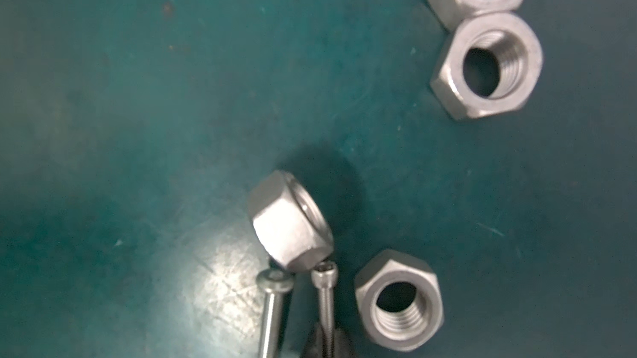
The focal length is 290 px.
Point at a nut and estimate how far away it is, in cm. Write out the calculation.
Position in the image: (401, 331)
Opposite edges: (359, 309), (440, 290)
Apparent size = √((440 - 359)² + (309 - 290)²) = 83 px
True size ≈ 2.3 cm
Distance from the camera = focal length × true size / apparent size = 290 × 2.3 / 83 = 8.0 cm
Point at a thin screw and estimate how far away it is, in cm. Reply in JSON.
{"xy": [276, 281], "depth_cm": 9.3}
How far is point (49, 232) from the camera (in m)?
0.098
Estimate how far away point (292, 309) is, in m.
0.097
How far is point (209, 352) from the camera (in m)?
0.100
